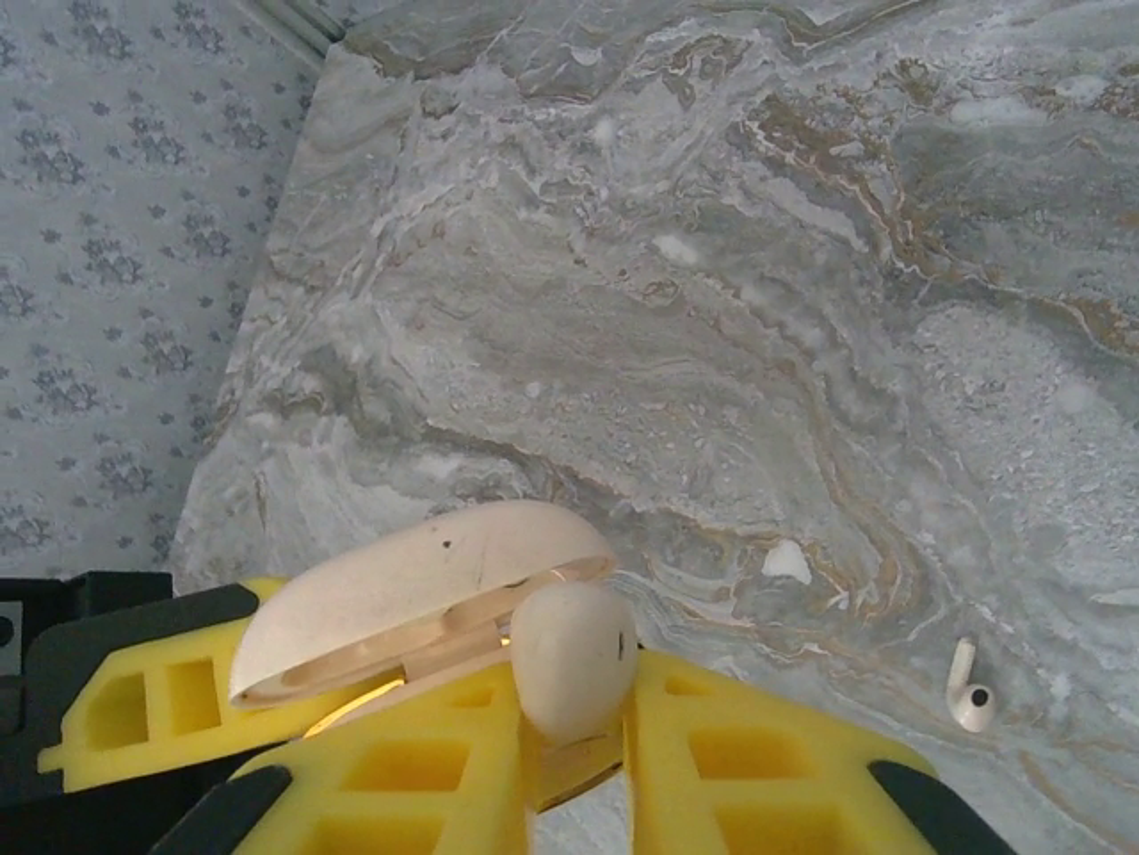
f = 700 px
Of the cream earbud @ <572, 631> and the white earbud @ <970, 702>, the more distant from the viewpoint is the white earbud.
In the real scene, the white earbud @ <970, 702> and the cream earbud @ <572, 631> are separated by 24 centimeters, point to point.
